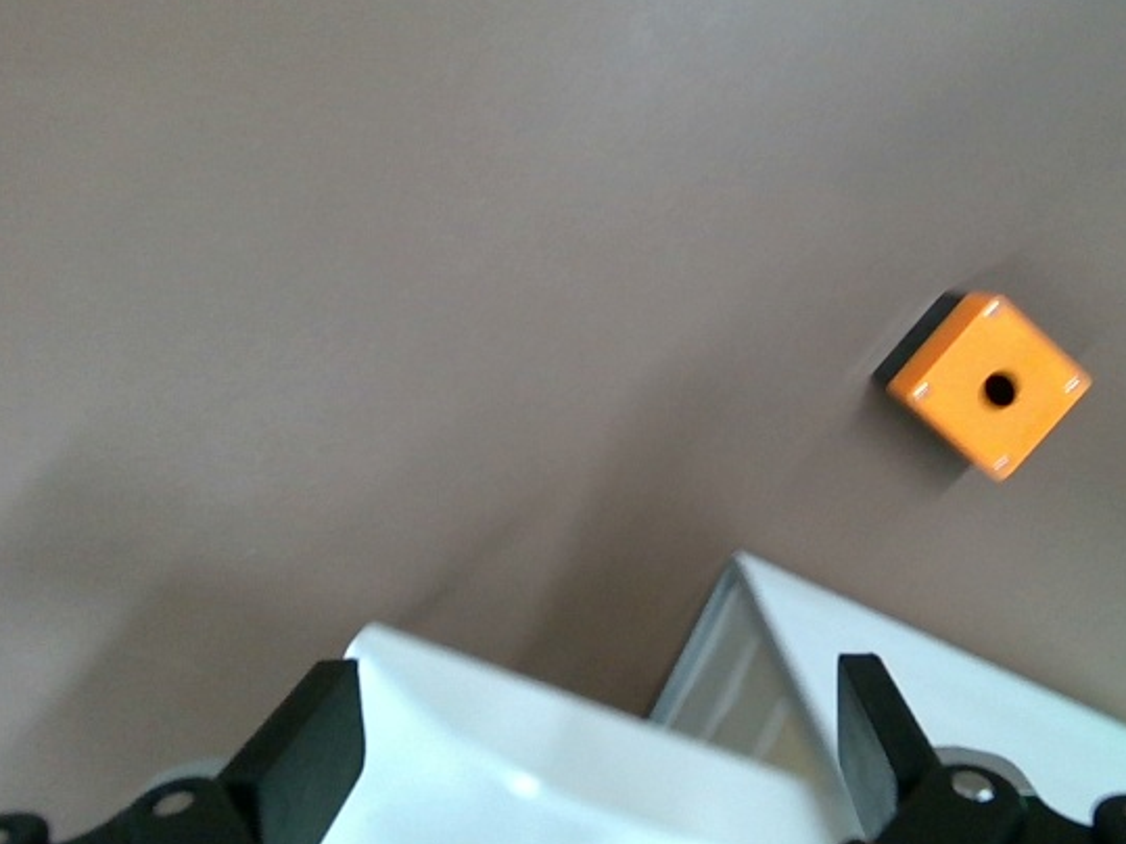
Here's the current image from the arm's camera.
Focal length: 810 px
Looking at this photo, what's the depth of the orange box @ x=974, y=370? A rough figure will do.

About 44 cm from the camera.

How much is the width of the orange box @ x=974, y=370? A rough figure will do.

10 cm or so.

